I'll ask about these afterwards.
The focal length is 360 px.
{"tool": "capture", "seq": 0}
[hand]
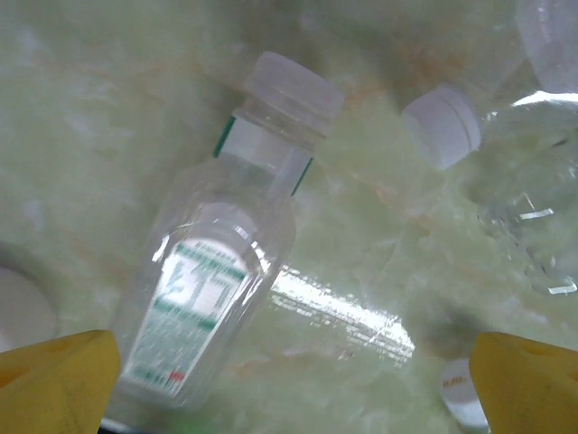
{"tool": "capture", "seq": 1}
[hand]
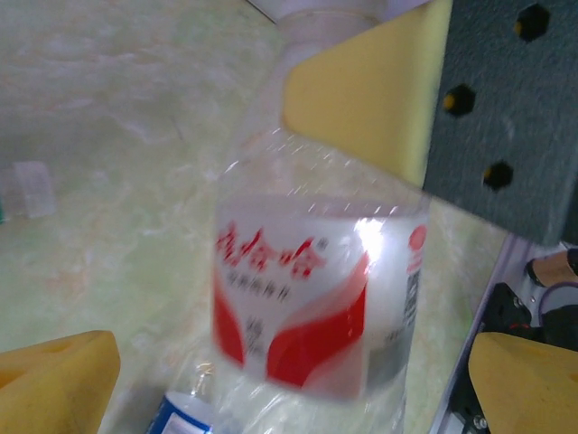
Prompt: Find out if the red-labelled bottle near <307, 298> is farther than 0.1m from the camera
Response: no

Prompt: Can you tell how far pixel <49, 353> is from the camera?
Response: approximately 0.076m

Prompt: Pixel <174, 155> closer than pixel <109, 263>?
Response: no

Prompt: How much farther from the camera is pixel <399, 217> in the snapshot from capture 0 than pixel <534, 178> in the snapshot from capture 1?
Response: 0.128m

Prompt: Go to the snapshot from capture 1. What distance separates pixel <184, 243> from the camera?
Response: approximately 0.312m

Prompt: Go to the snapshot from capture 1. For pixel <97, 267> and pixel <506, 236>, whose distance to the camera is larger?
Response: pixel <506, 236>

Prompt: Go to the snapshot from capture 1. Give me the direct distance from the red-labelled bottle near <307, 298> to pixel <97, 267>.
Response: approximately 0.244m

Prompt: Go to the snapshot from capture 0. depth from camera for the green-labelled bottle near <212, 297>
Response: approximately 0.145m

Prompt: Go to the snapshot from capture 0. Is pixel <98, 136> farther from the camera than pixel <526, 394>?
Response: yes

